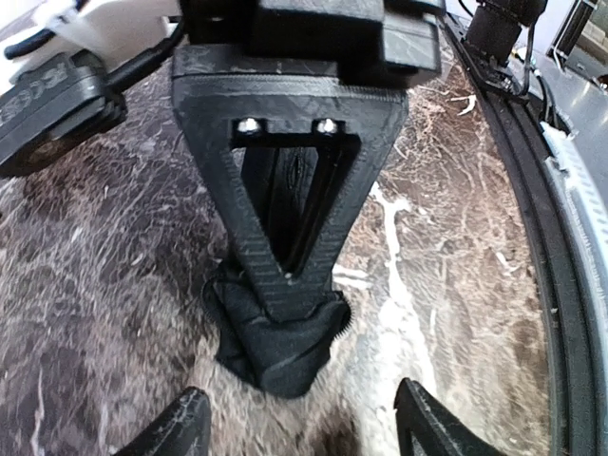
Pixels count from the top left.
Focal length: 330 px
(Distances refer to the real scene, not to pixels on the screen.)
how far between point (199,152) and point (495,342)
Answer in a sentence. Answer: Point (199,152) and point (495,342) sit about 15.5 cm from each other.
the depth at point (153,280)? Answer in a sentence. Answer: Along the camera's viewing axis, point (153,280) is 13.4 cm out.
What's the distance from my viewpoint to point (89,408)? Answer in a sentence. Answer: The camera is separated from point (89,408) by 9.8 cm.
